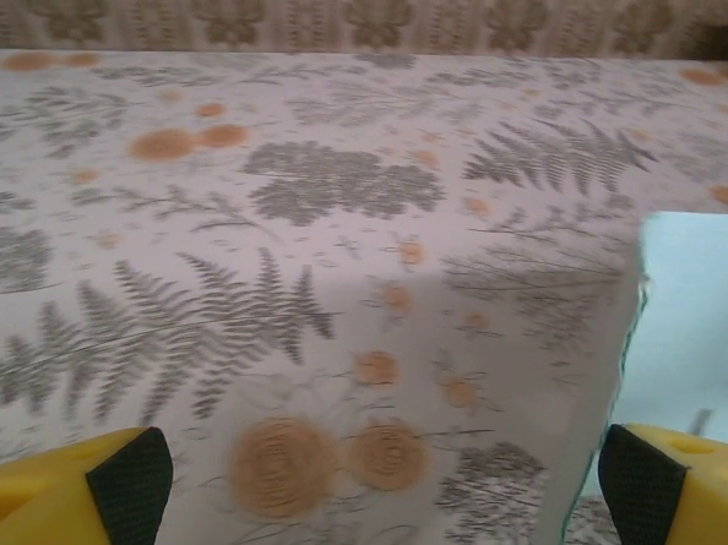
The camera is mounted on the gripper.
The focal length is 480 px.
* **the surface at (343, 488) or the surface at (536, 349) farther away:** the surface at (536, 349)
* **camera-to-surface at (449, 350) distance:** 223 mm
* **depth to the surface at (298, 473):** 181 mm
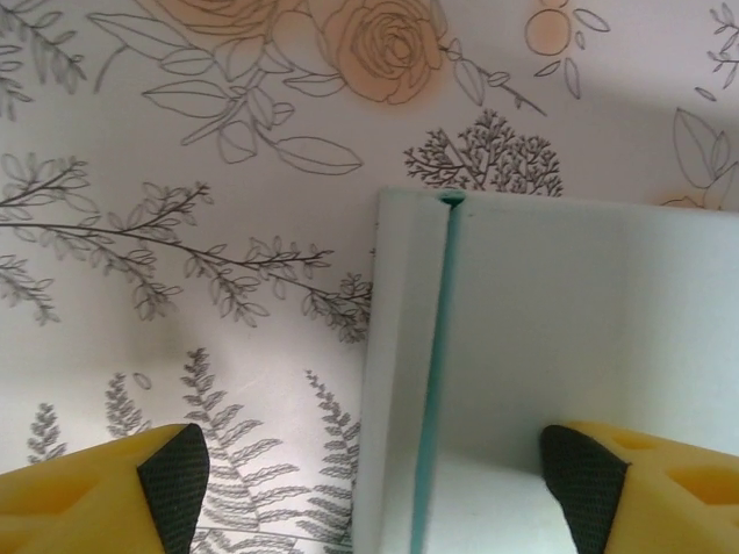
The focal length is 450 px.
* **camera-to-surface at (558, 83) distance:** 117 mm
* **depth to the surface at (92, 251):** 104 mm
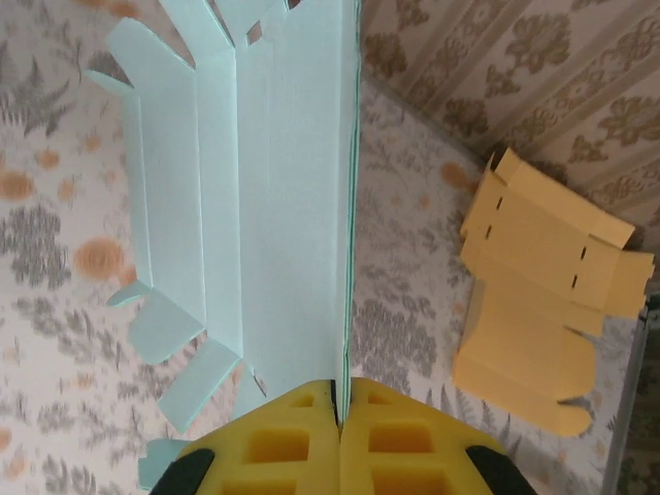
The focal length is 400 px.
* **camera-to-surface at (459, 78) distance:** 523 mm
* **depth to the surface at (282, 344):** 137 mm
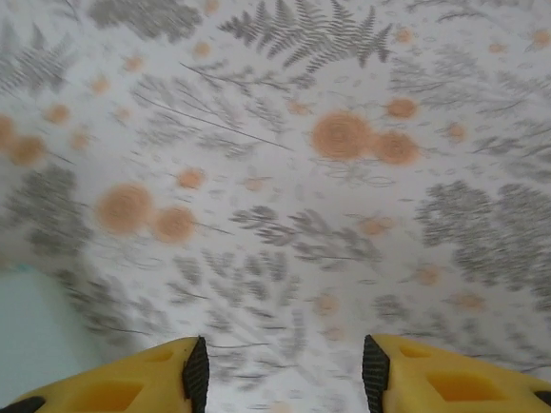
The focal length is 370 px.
* **camera-to-surface at (471, 207) distance:** 257 mm
* **depth to the surface at (284, 66):** 323 mm
